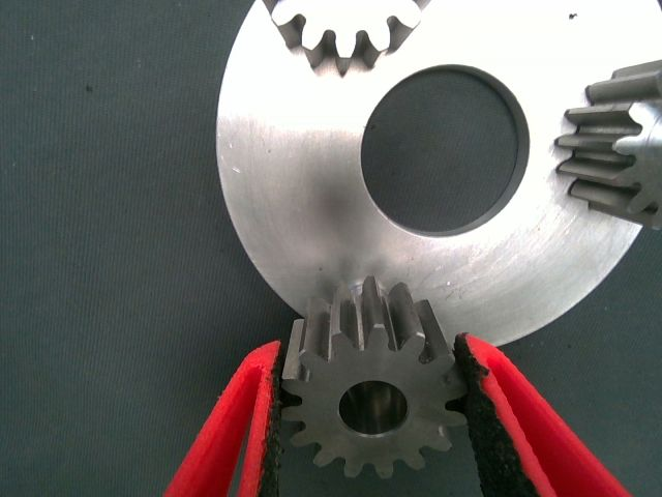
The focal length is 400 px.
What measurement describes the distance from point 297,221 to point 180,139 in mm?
44

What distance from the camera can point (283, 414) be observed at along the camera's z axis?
0.289 ft

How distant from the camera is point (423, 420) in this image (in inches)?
3.49

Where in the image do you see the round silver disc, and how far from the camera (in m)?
[290,197], 0.124 m

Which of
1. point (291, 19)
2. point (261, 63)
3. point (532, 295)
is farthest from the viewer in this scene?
point (532, 295)

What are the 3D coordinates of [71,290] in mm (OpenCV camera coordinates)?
(-92, 12, 139)

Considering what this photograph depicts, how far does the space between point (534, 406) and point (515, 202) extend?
2.85 inches

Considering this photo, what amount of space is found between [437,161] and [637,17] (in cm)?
6.5

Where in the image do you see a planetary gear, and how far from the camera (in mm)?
(369,399), 95 mm

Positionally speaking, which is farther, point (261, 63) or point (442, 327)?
point (442, 327)

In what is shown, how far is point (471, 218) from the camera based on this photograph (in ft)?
0.432

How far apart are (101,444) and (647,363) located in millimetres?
216

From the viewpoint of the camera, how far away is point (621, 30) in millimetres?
110

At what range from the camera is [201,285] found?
13.9 cm

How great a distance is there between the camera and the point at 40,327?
0.143 m

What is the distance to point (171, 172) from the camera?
0.127 m

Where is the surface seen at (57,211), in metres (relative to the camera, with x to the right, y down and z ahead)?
(-0.091, -0.015, 0.131)

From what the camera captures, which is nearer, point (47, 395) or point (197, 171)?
point (197, 171)

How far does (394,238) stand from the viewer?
12.8 centimetres
